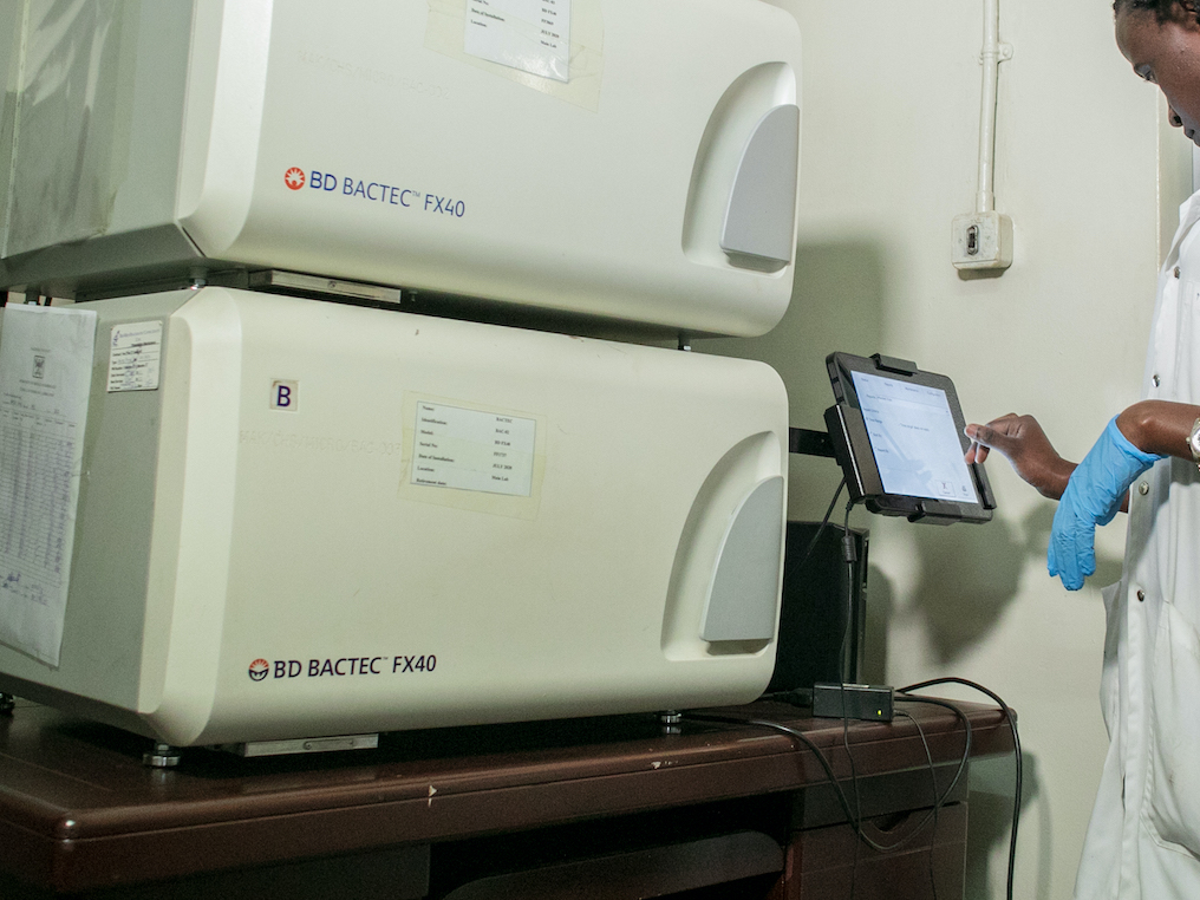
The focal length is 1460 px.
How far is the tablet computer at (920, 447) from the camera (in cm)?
143.7
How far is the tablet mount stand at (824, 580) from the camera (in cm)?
140.1
